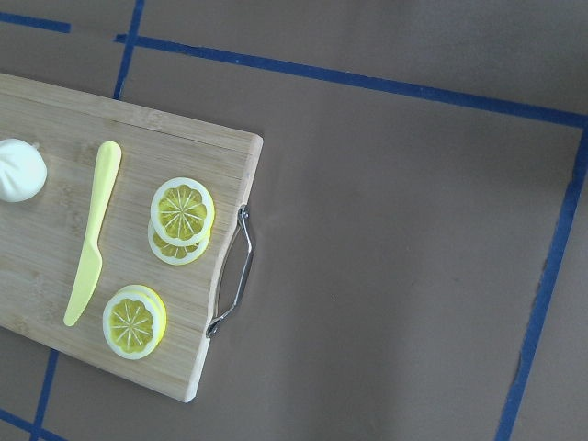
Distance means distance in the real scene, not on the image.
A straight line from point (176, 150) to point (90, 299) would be 0.159 m long.
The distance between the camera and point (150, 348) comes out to 0.368 m.
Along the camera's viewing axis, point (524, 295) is 0.321 m out.
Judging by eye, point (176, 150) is 0.374 m from the camera.
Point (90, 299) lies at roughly 0.390 m from the camera.
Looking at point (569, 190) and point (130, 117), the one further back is point (130, 117).
